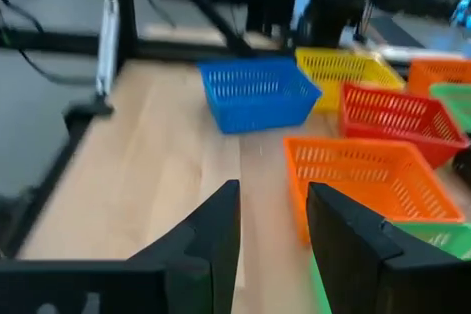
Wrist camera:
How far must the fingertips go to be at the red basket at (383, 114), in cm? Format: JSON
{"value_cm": 42.4}
